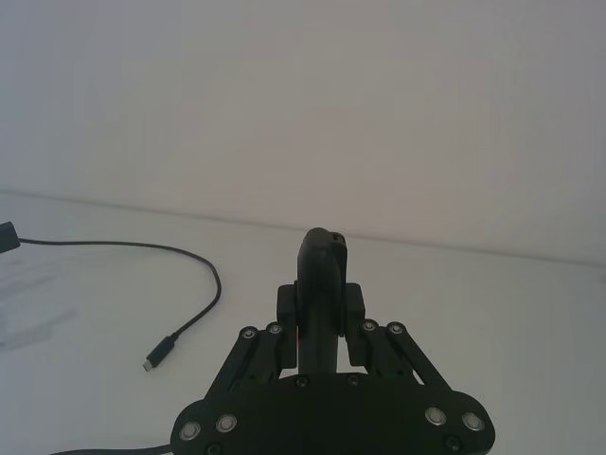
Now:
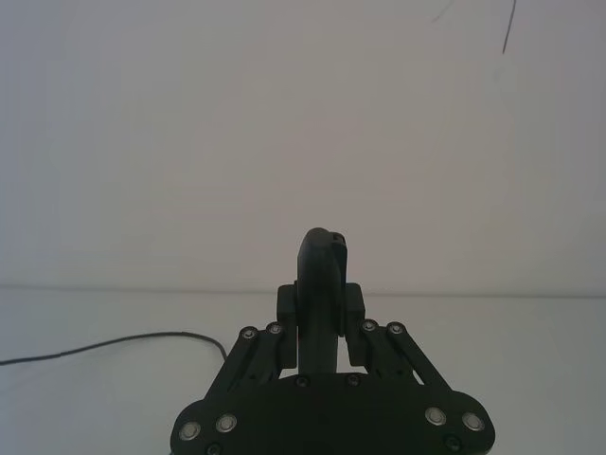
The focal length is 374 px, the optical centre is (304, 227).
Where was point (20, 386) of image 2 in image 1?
[17, 275]
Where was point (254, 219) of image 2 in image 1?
[258, 146]
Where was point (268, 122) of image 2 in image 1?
[285, 44]
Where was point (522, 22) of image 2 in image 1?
out of view
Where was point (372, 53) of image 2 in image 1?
out of view
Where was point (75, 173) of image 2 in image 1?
[79, 76]
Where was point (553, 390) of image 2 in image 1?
[525, 332]
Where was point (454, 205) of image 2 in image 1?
[461, 155]
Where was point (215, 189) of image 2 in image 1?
[222, 110]
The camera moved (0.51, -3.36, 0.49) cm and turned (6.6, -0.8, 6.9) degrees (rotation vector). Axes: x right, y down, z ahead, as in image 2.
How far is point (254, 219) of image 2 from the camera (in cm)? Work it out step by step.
In image 1: (258, 146)
Lens distortion: small
Without the rotation = (258, 146) rotated by (-6.6, 0.8, -6.9) degrees = (257, 196)
Parallax in y = 196 - 219 = -23 px
Pixels from centre = 196 - 227 = -31 px
Depth = (focal length * move down - pixels from centre * move ahead) / parallax = (374 * (-3.36) - (-31) * 0.49) / (-23) = (-1256.64 - (-15.19)) / (-23) = -1241.45 / (-23) = 54.0 cm
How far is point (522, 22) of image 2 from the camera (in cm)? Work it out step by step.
In image 1: out of view, so can't triangulate
Estimated depth ~ 39.7 cm
